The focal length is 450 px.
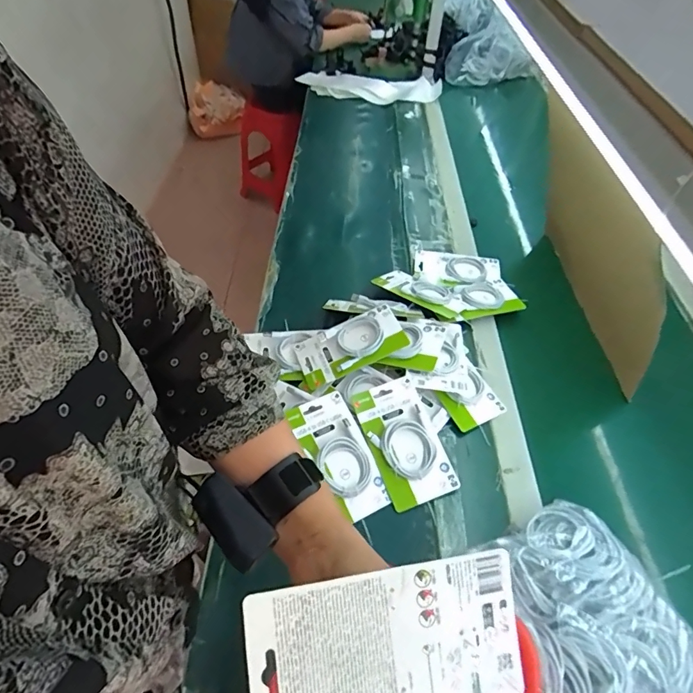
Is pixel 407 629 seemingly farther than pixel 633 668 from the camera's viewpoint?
No

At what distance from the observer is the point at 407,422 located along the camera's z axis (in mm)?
667

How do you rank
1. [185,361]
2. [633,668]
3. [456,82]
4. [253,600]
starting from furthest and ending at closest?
[456,82]
[633,668]
[185,361]
[253,600]

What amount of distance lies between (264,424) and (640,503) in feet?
3.182

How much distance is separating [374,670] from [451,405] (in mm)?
469

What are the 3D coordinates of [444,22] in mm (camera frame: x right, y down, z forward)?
(363, -1205, 1670)

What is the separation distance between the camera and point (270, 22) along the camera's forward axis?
1.712 metres

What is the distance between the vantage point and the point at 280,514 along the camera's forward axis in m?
0.350

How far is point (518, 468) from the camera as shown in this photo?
2.198 ft

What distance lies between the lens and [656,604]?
19.79 inches

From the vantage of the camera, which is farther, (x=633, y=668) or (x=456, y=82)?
(x=456, y=82)

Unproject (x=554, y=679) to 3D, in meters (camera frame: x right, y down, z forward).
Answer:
(0.203, 0.325, 0.435)

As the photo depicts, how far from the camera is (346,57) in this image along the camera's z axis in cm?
176.4

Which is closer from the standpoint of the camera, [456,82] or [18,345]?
[18,345]

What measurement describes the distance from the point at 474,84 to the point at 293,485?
1.801 metres

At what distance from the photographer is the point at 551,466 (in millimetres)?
1084

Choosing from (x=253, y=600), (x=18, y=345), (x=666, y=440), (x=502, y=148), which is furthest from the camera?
(x=502, y=148)

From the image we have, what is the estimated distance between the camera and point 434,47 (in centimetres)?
163.5

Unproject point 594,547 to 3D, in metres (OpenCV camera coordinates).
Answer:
(0.296, 0.241, 0.535)

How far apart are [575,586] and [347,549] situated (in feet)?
1.102

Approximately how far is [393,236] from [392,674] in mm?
901

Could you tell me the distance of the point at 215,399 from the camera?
352 millimetres

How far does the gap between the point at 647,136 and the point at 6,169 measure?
0.550 m
